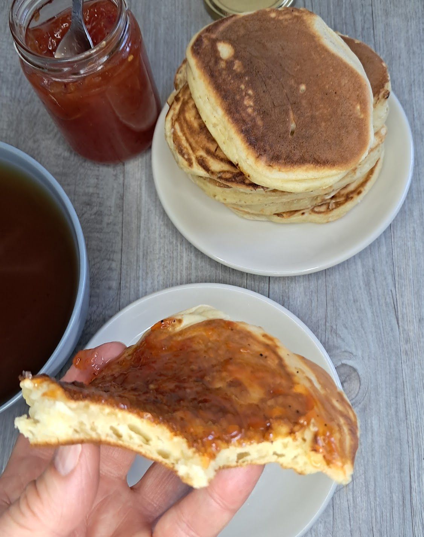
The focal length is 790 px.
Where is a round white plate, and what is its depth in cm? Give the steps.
Position in the image: (285, 237)
Opposite edges: (173, 222), (403, 201)
Size in the image = √((403 - 173)² + (222 - 201)²) = 231 px
True size ≈ 13.5 cm
Depth = focal length · true size / size in the image = 790 · 13.5 / 231 = 46.2 cm
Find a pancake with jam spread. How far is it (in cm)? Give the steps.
Position in the image: (203, 403)
Opposite edges: (23, 392), (353, 411)
Size in the image = √((353 - 23)² + (411 - 392)²) = 331 px
True size ≈ 13.7 cm
Depth = focal length · true size / size in the image = 790 · 13.7 / 331 = 32.7 cm
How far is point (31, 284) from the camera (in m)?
0.426
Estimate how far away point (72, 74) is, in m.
0.404
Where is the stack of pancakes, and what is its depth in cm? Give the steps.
Position in the image: (279, 116)
Opposite edges: (178, 69), (381, 162)
Size in the image = √((381 - 178)² + (162 - 69)²) = 223 px
True size ≈ 11.9 cm
Depth = focal length · true size / size in the image = 790 · 11.9 / 223 = 42.2 cm
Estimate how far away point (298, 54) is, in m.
0.419
